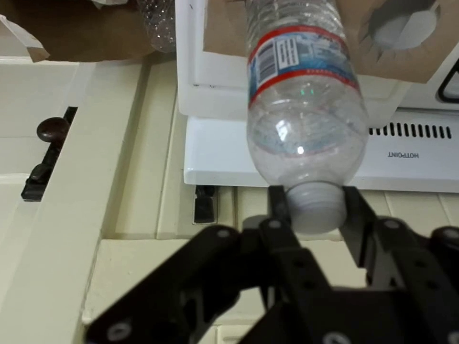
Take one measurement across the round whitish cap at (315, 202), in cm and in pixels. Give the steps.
True size ≈ 2.4 cm
Edges: (312, 182), (321, 233)
Size in pixels = √((321 − 312)² + (233 − 182)²) = 52 px
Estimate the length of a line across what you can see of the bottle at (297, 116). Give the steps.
True size ≈ 6.0 cm
Edges: (248, 117), (367, 116)
Size in pixels = √((367 − 248)² + (117 − 116)²) = 119 px
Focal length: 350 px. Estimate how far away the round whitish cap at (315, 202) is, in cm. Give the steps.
Distance from the camera = focal length × true size ÷ size in pixels = 350 × 2.4 ÷ 52 = 16.2 cm
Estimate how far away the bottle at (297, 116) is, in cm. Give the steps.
Distance from the camera = focal length × true size ÷ size in pixels = 350 × 6.0 ÷ 119 = 17.6 cm
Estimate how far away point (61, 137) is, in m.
0.641
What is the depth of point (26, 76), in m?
0.826
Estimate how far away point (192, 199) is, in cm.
49.7
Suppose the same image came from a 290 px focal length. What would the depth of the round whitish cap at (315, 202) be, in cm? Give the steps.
Distance from the camera = focal length × true size ÷ size in pixels = 290 × 2.4 ÷ 52 = 13.4 cm
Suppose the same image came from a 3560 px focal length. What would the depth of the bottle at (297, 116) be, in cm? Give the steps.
Distance from the camera = focal length × true size ÷ size in pixels = 3560 × 6.0 ÷ 119 = 179.5 cm
